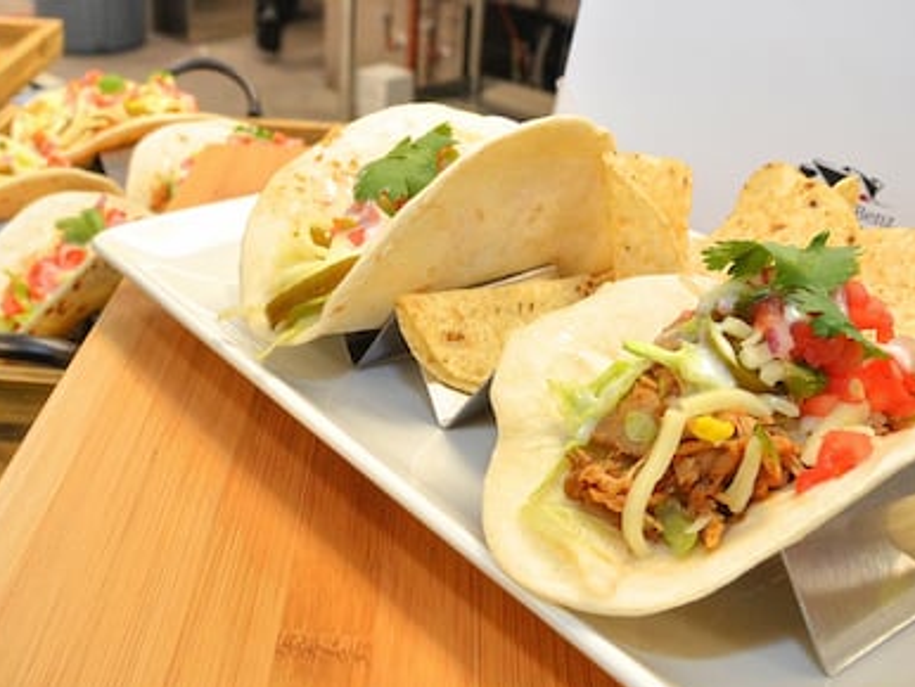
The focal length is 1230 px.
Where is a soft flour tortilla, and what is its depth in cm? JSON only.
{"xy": [596, 541], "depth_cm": 29.3}
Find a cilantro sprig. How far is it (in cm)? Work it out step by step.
Position in the image: (797, 278)
Edges: (712, 245), (882, 354)
Span in pixels = sqrt((882 - 712)^2 + (354 - 245)^2) = 202 px
True span ≈ 5.3 cm
Depth = focal length * true span / span in pixels = 1230 * 5.3 / 202 = 32.3 cm
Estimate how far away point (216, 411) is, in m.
0.372
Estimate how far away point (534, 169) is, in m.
0.367
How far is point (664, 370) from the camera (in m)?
0.320
